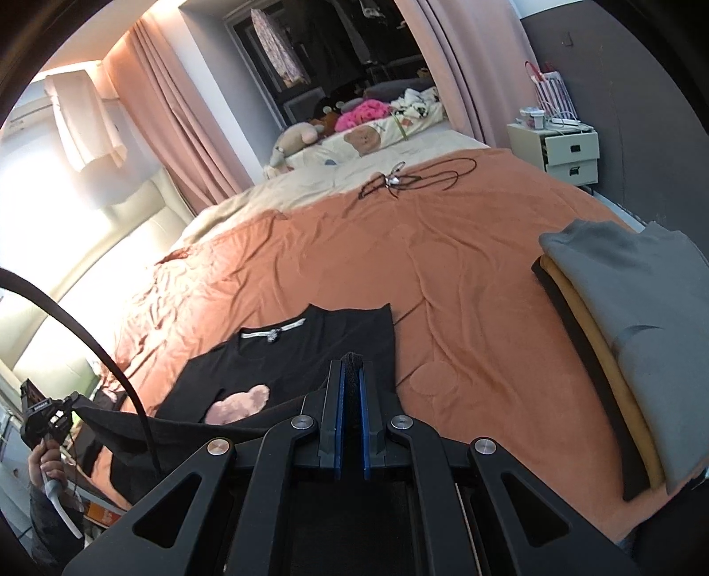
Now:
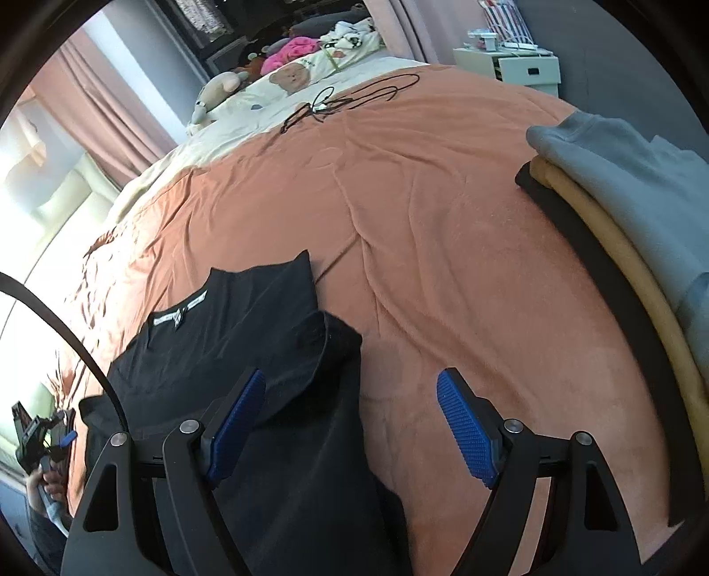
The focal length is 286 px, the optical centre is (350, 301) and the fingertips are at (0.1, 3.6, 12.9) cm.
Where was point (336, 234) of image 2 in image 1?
[409, 294]
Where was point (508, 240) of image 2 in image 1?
[520, 310]
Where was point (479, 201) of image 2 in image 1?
[504, 282]
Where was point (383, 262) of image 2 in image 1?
[439, 316]
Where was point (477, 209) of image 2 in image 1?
[502, 287]
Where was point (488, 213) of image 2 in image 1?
[509, 291]
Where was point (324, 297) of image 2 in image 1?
[399, 334]
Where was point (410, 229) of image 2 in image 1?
[458, 297]
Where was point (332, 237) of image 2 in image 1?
[406, 296]
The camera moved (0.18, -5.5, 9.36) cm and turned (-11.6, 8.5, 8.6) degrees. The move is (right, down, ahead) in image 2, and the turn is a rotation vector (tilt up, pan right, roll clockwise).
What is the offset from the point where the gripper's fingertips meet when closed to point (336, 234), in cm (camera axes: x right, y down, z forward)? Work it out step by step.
In image 1: (409, 294)
Lens distortion: too large to triangulate
Estimated depth: about 35.6 cm
Right of the camera: about -1.8 cm
Down from the camera: about -8.5 cm
From the fingertips = (right, down, depth) - fingertips = (-1.8, -8.5, 35.6) - (0.1, 3.6, 12.9) = (-1.9, -12.1, 22.7) cm
Would closing now pinch that exact spot? no
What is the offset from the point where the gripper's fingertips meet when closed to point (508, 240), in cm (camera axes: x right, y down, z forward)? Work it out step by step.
In image 1: (520, 310)
Lens distortion: too large to triangulate
Estimated depth: about 24.3 cm
Right of the camera: about 15.4 cm
Down from the camera: about -5.9 cm
From the fingertips = (right, down, depth) - fingertips = (15.4, -5.9, 24.3) - (0.1, 3.6, 12.9) = (15.3, -9.5, 11.4) cm
Would closing now pinch that exact spot? no
